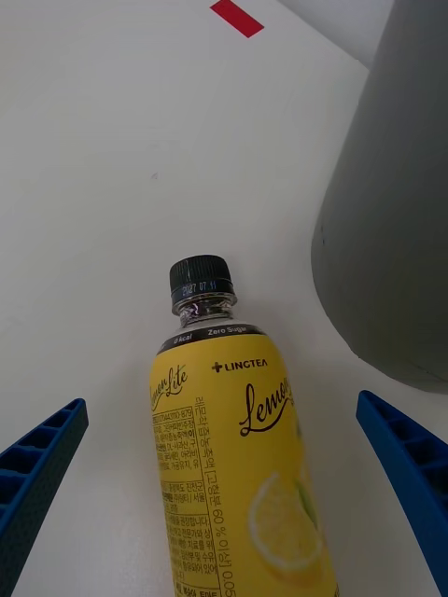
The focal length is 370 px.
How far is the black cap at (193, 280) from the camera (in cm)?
18.2
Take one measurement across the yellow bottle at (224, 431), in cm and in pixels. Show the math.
True span ≈ 5.8 cm
Edges: (156, 440), (297, 422)
Apparent span = sqrt((297 - 156)^2 + (440 - 422)^2) = 142 px
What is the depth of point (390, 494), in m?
0.19
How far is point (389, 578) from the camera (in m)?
0.18
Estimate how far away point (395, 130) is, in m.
0.10
